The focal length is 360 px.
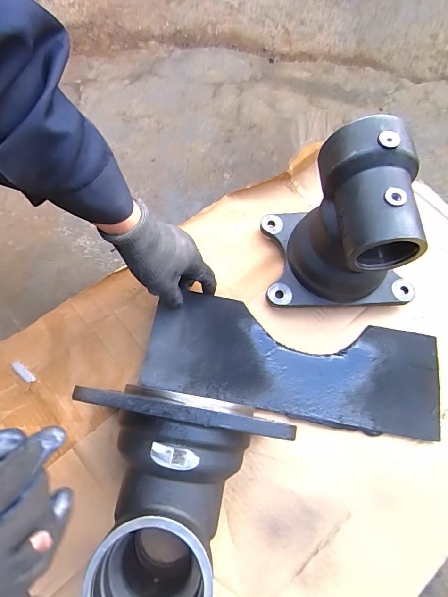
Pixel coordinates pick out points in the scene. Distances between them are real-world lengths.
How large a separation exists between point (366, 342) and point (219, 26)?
0.716m

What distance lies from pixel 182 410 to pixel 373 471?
0.956 feet

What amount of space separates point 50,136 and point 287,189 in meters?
0.405

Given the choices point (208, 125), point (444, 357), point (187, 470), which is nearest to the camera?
point (187, 470)

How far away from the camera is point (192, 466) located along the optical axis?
0.320 metres

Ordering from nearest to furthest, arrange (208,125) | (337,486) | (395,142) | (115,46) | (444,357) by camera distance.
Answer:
(395,142) < (337,486) < (444,357) < (208,125) < (115,46)

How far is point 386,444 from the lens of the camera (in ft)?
1.528

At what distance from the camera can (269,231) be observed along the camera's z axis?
55.0cm

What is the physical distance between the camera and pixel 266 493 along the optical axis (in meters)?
0.442

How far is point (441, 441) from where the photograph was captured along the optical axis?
467mm

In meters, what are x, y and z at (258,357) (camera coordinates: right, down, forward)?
(0.048, 0.081, 0.489)

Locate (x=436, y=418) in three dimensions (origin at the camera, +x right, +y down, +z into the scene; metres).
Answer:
(0.284, 0.161, 0.475)

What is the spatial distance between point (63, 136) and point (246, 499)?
1.428 feet

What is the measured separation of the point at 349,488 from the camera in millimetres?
448

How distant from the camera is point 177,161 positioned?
609 millimetres

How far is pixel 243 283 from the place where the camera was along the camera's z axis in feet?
1.762

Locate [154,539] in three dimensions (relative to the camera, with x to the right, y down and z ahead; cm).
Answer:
(-8.1, 28.2, 41.5)

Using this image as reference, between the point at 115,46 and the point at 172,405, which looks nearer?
the point at 172,405

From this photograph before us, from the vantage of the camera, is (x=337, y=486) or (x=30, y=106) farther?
(x=337, y=486)

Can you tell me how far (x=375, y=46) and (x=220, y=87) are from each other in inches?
14.18

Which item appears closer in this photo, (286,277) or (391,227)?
(391,227)

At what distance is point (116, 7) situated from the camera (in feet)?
2.473

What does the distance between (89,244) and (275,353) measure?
12.80 inches
